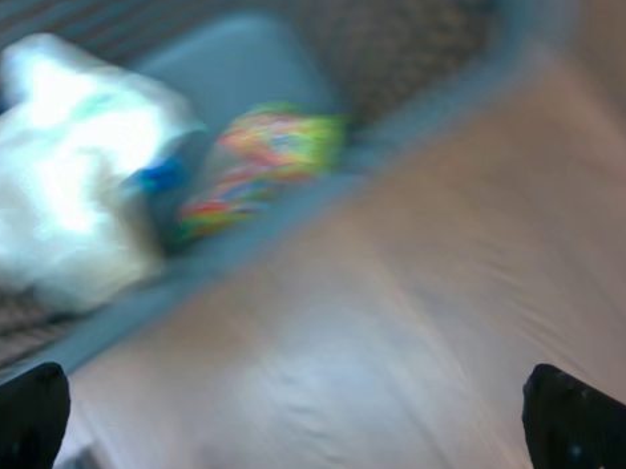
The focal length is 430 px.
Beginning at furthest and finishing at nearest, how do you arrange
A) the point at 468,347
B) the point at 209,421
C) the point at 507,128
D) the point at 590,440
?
the point at 507,128 → the point at 468,347 → the point at 209,421 → the point at 590,440

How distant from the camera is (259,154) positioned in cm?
42.8

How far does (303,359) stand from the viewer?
457mm

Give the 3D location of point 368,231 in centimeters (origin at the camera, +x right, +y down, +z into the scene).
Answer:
(6.2, -0.3, 49.3)

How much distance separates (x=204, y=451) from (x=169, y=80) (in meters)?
0.401

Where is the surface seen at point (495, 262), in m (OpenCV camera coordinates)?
(0.210, 0.033, 0.510)

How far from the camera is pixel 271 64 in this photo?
50.2cm

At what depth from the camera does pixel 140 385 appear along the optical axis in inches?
16.86

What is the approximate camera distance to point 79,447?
409 mm

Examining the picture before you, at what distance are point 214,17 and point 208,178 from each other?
0.194 m

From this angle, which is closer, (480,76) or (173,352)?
(480,76)

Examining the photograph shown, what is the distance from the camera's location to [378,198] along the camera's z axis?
19.77 inches

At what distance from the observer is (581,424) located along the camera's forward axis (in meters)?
0.074

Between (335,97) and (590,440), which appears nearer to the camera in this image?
(590,440)

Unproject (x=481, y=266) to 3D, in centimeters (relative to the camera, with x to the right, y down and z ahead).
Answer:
(19.4, 3.7, 50.7)

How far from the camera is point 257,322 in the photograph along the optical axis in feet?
1.497

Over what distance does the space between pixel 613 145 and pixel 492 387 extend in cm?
34.6

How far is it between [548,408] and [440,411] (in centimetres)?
42.8

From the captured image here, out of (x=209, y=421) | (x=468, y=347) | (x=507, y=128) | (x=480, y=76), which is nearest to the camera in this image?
(x=480, y=76)

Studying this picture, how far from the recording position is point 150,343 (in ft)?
1.433

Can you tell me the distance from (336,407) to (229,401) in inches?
4.43

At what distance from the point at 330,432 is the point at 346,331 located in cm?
10.5

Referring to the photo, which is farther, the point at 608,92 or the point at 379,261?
the point at 608,92
